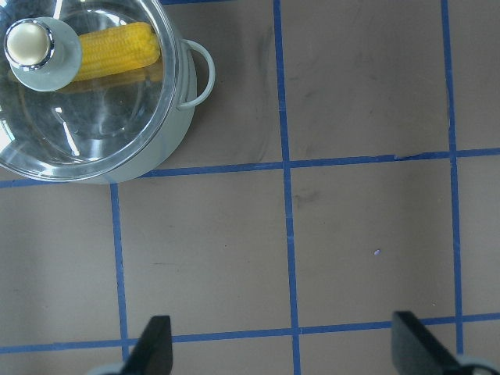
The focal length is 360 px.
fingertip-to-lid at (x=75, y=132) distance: 40.0 centimetres
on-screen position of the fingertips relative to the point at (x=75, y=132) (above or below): below
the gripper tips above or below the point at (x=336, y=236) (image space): below
